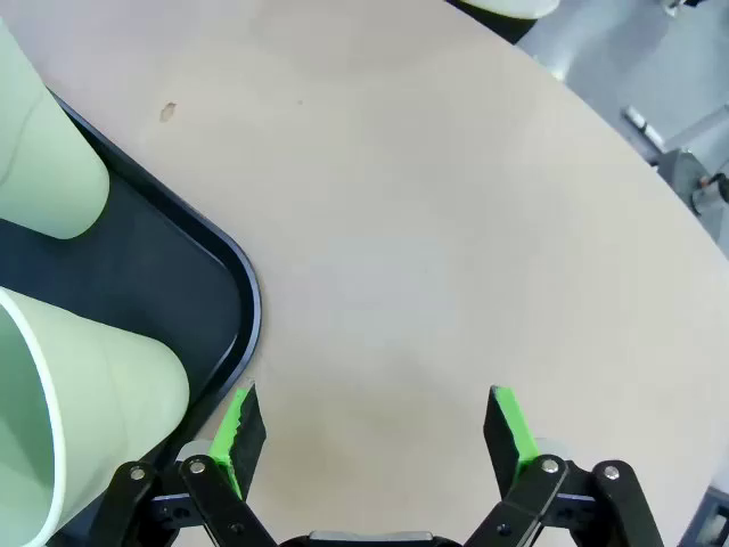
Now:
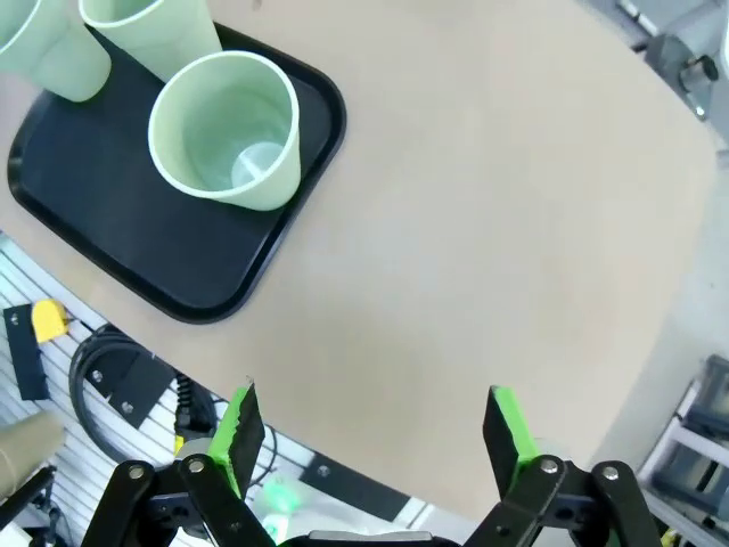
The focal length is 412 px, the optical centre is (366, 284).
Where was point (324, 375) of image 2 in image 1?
out of view
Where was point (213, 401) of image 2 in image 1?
out of view
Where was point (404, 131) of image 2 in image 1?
[355, 349]
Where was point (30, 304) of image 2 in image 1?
out of view
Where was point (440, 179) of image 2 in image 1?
[402, 426]
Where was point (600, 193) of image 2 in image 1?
[628, 421]
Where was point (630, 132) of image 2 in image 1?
[674, 326]
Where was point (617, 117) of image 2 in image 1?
[662, 307]
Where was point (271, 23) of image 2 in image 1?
[181, 149]
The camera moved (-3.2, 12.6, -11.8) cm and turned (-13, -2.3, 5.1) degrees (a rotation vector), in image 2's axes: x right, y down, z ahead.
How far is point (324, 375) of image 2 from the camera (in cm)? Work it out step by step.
Same point in image 1: out of view, so can't triangulate
Estimated depth ≈ 37.6 cm
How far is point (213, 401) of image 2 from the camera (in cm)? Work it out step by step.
Same point in image 1: out of view, so can't triangulate
Estimated depth ≈ 51.2 cm
